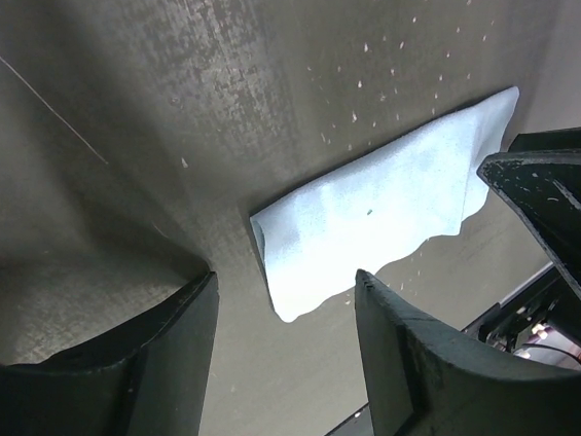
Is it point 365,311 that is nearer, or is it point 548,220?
point 365,311

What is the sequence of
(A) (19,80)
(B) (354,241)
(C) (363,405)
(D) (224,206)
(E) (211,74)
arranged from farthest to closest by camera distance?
1. (C) (363,405)
2. (B) (354,241)
3. (D) (224,206)
4. (E) (211,74)
5. (A) (19,80)

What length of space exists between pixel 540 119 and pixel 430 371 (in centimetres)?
20.3

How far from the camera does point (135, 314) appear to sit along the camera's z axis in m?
0.140

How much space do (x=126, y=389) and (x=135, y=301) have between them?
0.077m

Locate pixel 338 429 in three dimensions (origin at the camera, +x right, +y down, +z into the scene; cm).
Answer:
(3.6, 15.9, 29.6)

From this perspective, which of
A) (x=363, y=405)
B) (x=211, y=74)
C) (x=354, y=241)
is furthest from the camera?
(x=363, y=405)

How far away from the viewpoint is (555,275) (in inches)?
14.04

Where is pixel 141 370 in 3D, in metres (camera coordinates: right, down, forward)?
(-0.027, 0.028, 0.071)

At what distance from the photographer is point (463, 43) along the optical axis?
0.518 ft

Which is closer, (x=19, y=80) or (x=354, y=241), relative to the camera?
(x=19, y=80)

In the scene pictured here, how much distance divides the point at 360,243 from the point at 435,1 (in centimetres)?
10.0

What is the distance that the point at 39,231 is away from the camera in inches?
4.23

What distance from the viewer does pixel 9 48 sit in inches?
3.34

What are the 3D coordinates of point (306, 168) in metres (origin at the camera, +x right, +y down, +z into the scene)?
(0.006, -0.018, 0.147)

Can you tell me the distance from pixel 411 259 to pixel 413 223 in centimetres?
2.9

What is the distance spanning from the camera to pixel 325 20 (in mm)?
121

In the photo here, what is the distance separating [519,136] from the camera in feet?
0.685

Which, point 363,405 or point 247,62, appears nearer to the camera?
point 247,62

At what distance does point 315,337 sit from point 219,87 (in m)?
0.144

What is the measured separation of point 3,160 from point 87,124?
2.1 cm

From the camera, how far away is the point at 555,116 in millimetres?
228

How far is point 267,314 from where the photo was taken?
0.180m
